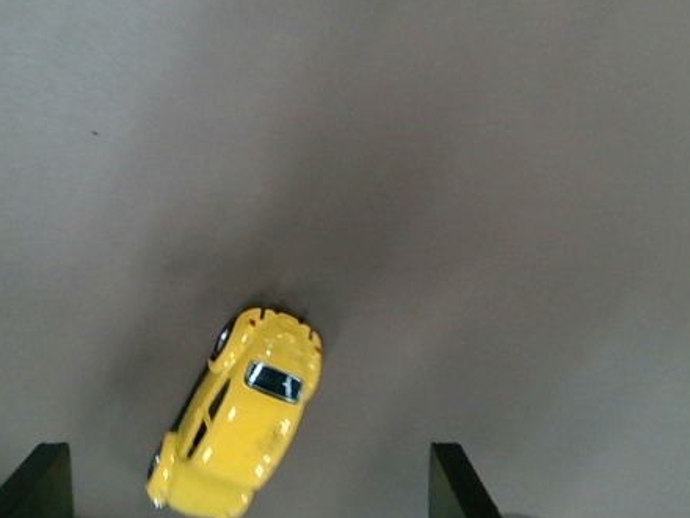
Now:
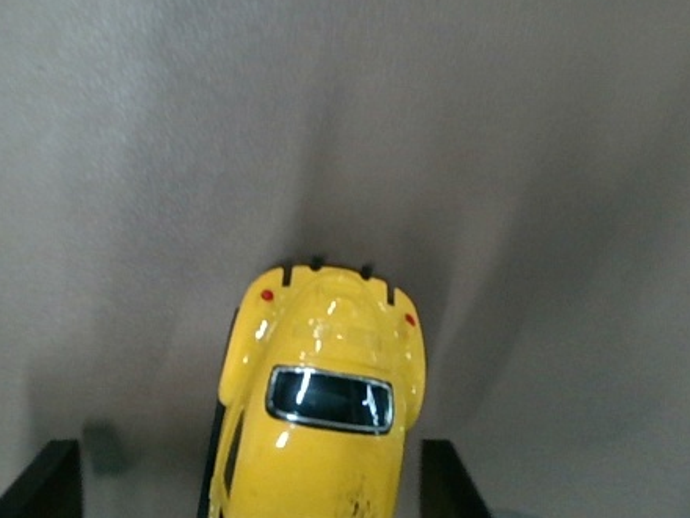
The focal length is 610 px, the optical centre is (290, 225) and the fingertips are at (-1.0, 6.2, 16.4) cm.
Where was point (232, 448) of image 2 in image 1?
[217, 395]
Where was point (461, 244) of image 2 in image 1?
[349, 314]
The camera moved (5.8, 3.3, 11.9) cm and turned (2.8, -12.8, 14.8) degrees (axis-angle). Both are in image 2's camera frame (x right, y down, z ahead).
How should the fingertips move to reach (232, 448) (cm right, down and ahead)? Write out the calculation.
Match in image 1: (217, 395)
Lens distortion: small
With the camera's turn undone = (217, 395) rotated by (-2.8, 12.8, -14.8) degrees = (403, 424)
Disparity in x = 403 - 232 = 171 px
Pixels from centre = 403 - 290 = 113 px
Depth = (focal length × move right - pixels from centre × move ahead) / disparity = (610 × 5.8 - 113 × 11.9) / 171 = (3538 - 1344.7) / 171 = 2193.3 / 171 = 12.8 cm
Right of the camera = (x - centre x) × depth / focal length = (232 - 290) × 12.8 / 610 = -1.2 cm
Down from the camera = (y - centre y) × depth / focal length = (448 - 225) × 12.8 / 610 = 4.7 cm
Offset = (right, down, depth) - fingertips = (-1.2, 4.7, 12.8) - (-1.0, 6.2, 16.4) = (-0.2, -1.5, -3.6) cm
Would the fingertips close on that exact spot? maybe
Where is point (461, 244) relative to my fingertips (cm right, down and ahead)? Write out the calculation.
Match in image 1: (349, 314)
Lens distortion: small
With the camera's turn undone = (349, 314) rotated by (-2.8, 12.8, -14.8) degrees = (518, 313)
Disparity in y = 313 - 244 = 69 px
Pixels from centre = 313 - 225 = 88 px
Depth = (focal length × move down - pixels from centre × move ahead) / disparity = (610 × 3.3 - 88 × 11.9) / 69 = (2013 - 1047.2) / 69 = 965.8 / 69 = 14.0 cm
Right of the camera = (x - centre x) × depth / focal length = (461 - 290) × 14.0 / 610 = 3.9 cm
Down from the camera = (y - centre y) × depth / focal length = (244 - 225) × 14.0 / 610 = 0.4 cm
Offset = (right, down, depth) - fingertips = (3.9, 0.4, 14.0) - (-1.0, 6.2, 16.4) = (4.9, -5.8, -2.4) cm
Would the fingertips close on that exact spot? no
